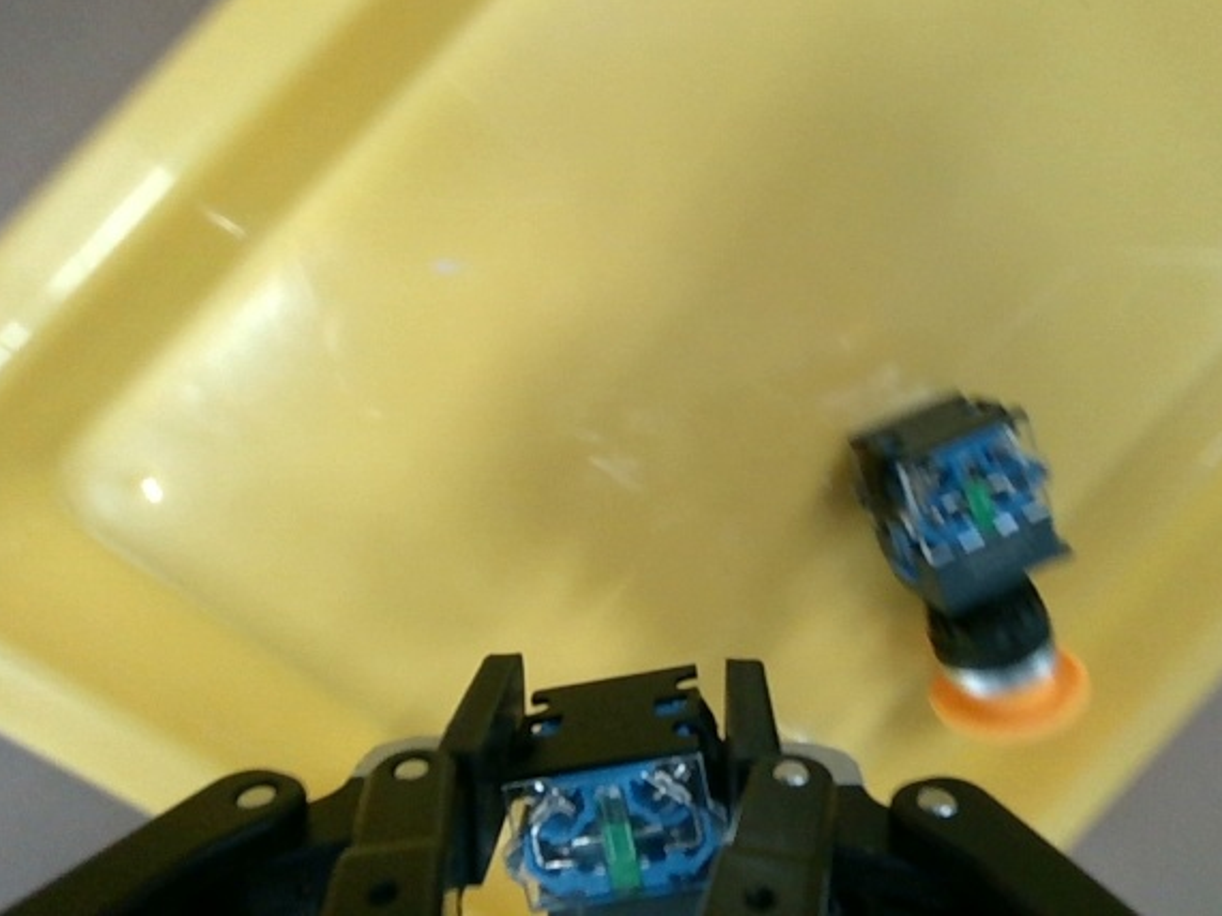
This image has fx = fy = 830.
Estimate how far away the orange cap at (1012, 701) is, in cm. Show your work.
Actual span ≈ 3.8 cm
Edge pixels: (939, 717), (1088, 686)
Apparent span = √((1088 - 939)² + (717 - 686)²) = 152 px
Depth = focal length × actual span / apparent span = 830 × 3.8 / 152 = 20.8 cm
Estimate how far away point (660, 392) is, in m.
0.20
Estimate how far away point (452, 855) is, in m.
0.10
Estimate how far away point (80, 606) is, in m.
0.17
